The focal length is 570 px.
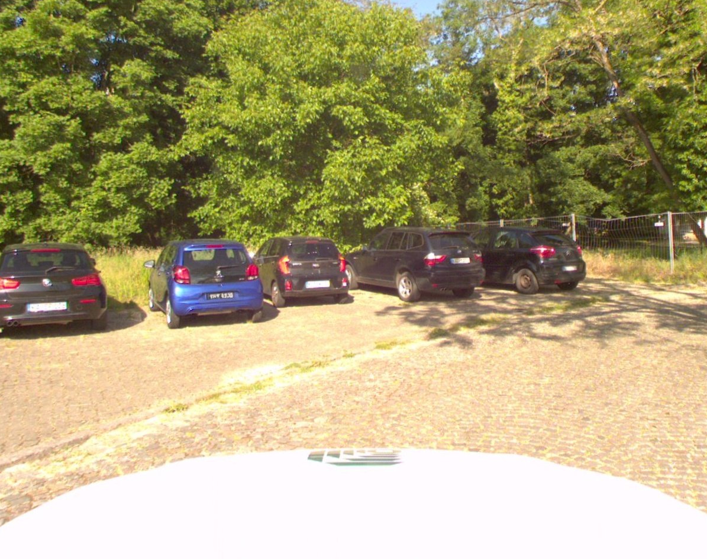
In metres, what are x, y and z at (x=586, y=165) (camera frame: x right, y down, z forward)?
(14.97, -7.27, 36.60)

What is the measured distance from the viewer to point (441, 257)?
12503mm

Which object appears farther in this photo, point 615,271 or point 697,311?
point 615,271

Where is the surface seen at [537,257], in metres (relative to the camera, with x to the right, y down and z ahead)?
(4.45, -0.54, 13.97)

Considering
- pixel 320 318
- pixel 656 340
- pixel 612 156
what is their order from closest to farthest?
pixel 656 340 → pixel 320 318 → pixel 612 156

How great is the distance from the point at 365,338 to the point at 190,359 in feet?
8.63

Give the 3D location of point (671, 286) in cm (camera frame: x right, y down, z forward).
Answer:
(848, 15, 1551)

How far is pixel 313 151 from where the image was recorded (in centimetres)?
1933

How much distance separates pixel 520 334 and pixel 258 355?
3954 millimetres

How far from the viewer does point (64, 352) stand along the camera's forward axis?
7.67m

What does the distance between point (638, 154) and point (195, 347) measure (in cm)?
3798

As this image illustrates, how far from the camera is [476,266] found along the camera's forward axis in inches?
510

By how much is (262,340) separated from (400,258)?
217 inches

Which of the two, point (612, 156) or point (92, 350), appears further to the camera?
point (612, 156)

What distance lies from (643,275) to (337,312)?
11.0m

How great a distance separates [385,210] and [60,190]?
38.8 ft

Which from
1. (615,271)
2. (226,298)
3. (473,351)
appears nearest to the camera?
(473,351)

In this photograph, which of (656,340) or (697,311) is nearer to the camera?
(656,340)

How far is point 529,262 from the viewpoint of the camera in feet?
46.4

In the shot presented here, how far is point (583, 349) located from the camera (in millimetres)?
7502

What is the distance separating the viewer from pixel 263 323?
1005 cm

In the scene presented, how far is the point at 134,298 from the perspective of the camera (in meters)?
13.3

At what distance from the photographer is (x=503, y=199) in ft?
128
